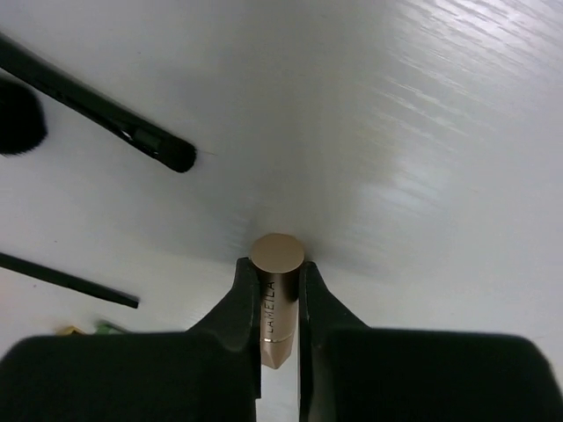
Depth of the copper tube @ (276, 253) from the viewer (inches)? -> approx. 5 inches
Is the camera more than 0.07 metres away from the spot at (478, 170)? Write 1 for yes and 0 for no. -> 1
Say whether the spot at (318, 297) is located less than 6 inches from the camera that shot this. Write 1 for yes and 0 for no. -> 1
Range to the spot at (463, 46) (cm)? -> approx. 9 centimetres
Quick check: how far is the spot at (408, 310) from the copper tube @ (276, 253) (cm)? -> approx. 8 centimetres
